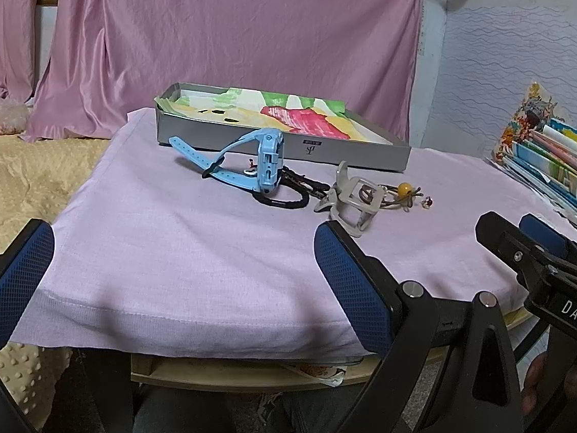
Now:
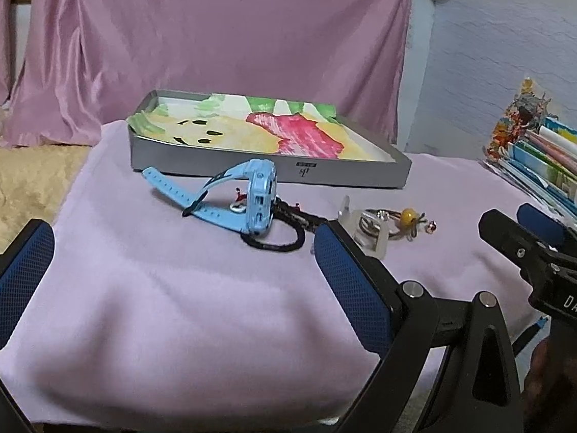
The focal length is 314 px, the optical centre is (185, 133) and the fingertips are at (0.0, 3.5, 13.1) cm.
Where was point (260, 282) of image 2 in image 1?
[268, 226]
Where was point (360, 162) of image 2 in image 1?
[361, 144]
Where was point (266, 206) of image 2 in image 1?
[275, 164]
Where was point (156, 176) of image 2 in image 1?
[180, 144]
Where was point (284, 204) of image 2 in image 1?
[291, 172]
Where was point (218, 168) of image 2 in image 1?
[234, 137]
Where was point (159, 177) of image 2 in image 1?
[182, 144]
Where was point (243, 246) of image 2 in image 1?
[254, 201]
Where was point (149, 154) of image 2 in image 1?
[173, 129]
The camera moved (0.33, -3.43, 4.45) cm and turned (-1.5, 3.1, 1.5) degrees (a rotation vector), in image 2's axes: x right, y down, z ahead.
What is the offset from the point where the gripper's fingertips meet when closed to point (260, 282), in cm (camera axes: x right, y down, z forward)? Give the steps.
Match in image 1: (268, 226)
Lens distortion: too large to triangulate
Depth ≈ 18.7 cm
Right of the camera ≈ 5.0 cm
Down from the camera ≈ 9.9 cm
From the fingertips = (right, down, depth) - fingertips = (5.0, 9.9, 18.7) - (0.0, 3.5, 13.1) = (5.0, 6.4, 5.6) cm
Would closing now pinch that exact spot? no
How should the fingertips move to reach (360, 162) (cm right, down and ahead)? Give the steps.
Match in image 1: (361, 144)
Lens distortion: too large to triangulate
Depth ≈ 30.9 cm
Right of the camera ≈ 19.4 cm
Down from the camera ≈ 3.2 cm
From the fingertips = (right, down, depth) - fingertips = (19.4, 3.2, 30.9) - (0.0, 3.5, 13.1) = (19.4, -0.3, 17.8) cm
Would closing now pinch that exact spot? no
